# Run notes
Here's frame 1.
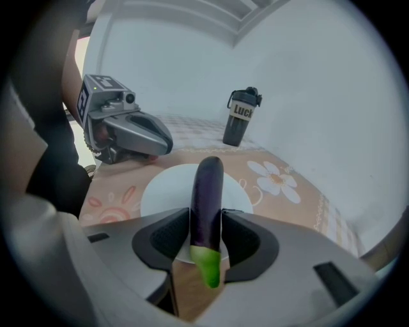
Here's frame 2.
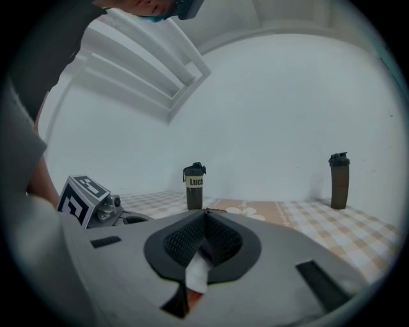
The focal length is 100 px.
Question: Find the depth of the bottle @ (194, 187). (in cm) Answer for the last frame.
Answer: 39.8 cm.

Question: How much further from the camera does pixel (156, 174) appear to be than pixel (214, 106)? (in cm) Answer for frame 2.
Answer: 13.6 cm.

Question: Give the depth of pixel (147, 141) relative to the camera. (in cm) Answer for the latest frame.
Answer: Estimated at 75.7 cm.

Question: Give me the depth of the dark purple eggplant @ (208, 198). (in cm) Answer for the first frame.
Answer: Maybe 10.4 cm.

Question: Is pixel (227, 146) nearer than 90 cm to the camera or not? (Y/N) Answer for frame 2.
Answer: Y

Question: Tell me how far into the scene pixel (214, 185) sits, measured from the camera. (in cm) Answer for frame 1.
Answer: The camera is 11.0 cm from pixel (214, 185).

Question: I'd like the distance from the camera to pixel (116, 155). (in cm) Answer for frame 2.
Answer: It's roughly 54.1 cm from the lens.

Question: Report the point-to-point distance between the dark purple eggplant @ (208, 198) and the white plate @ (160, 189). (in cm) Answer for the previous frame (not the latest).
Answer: It comes to 7.1 cm.

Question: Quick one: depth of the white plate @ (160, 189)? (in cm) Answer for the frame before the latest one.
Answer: Around 12.7 cm.

